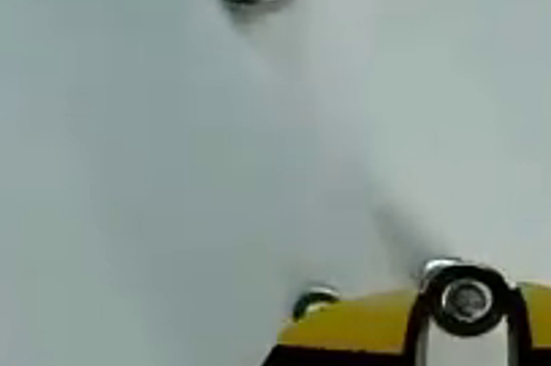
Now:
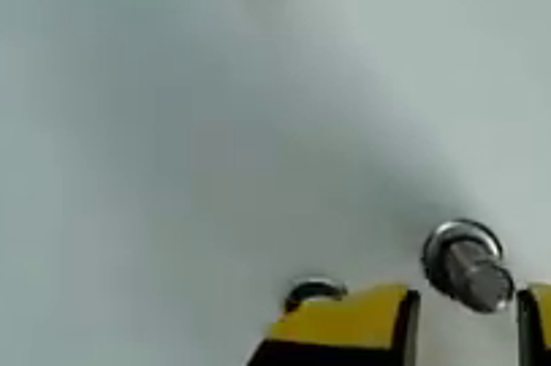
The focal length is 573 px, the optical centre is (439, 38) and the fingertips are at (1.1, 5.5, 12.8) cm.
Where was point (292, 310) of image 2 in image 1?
[299, 317]
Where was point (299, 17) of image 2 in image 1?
[320, 85]
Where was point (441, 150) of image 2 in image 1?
[434, 197]
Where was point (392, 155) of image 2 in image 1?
[392, 201]
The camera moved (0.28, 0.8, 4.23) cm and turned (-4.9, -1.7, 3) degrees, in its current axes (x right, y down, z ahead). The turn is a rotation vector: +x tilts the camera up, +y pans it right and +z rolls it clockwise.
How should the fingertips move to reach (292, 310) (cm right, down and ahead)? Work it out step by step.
Match in image 1: (299, 317)
Lens distortion: too large to triangulate
Estimated depth ≈ 12.9 cm
Right of the camera ≈ -3.7 cm
Down from the camera ≈ 6.9 cm
Offset = (right, down, depth) - fingertips = (-3.7, 6.9, 12.9) - (1.1, 5.5, 12.8) = (-4.8, 1.4, 0.1) cm
Would the fingertips close on that exact spot? maybe
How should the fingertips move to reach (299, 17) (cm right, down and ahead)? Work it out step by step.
Match in image 1: (320, 85)
Lens distortion: small
Without the rotation = (320, 85) rotated by (4.9, 1.7, -3) degrees = (339, 41)
Parallax in x = 339 - 299 = 40 px
Pixels from centre = 339 - 439 = -100 px
Depth = (focal length × move right - pixels from centre × move ahead) / parallax = (573 × 0.28 - (-100) × 4.23) / 40 = (160.44 - (-423)) / 40 = 583.44 / 40 = 14.6 cm
Right of the camera = (x - centre x) × depth / focal length = (299 - 439) × 14.6 / 573 = -3.6 cm
Down from the camera = (y - centre y) × depth / focal length = (17 - 38) × 14.6 / 573 = -0.5 cm
Offset = (right, down, depth) - fingertips = (-3.6, -0.5, 14.6) - (1.1, 5.5, 12.8) = (-4.7, -6.0, 1.8) cm
Would the fingertips close on that exact spot? no
